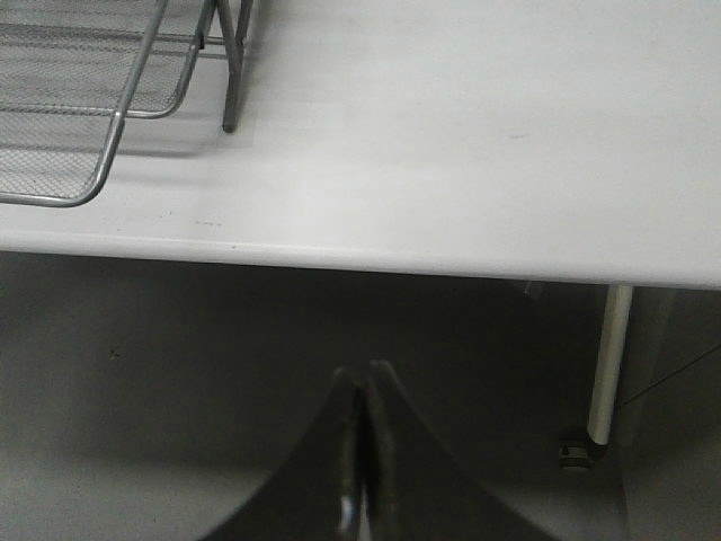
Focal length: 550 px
which one is more distant the point at <363, 28> or the point at <354, 322>
Options: the point at <354, 322> | the point at <363, 28>
the point at <354, 322>
Camera distance of the point at <37, 337>?
Options: 78.5 centimeters | 51.5 centimeters | 33.8 centimeters | 119.7 centimeters
119.7 centimeters
From the camera, how far is the point at <126, 375>?
Options: 115.0 centimeters | 77.8 centimeters
115.0 centimeters
I want to know how far the point at <363, 28> is from the point at <163, 354>.
Options: 53.5 centimeters | 86.1 centimeters
86.1 centimeters
Tell me how far into the scene the point at <533, 505> sits, measured from the camera.
Options: 100.4 centimeters | 143.4 centimeters
100.4 centimeters
What is the distance between the camera and the point at <163, 354>?
Options: 55.2 centimeters | 116.6 centimeters | 246.3 centimeters
116.6 centimeters
Estimate depth: the point at <290, 490>.
Options: 7.0 centimeters | 14.6 centimeters
7.0 centimeters
The point at <290, 490> is how far from the point at <37, 337>?
Options: 132.0 centimeters | 215.8 centimeters | 80.8 centimeters | 49.4 centimeters
132.0 centimeters
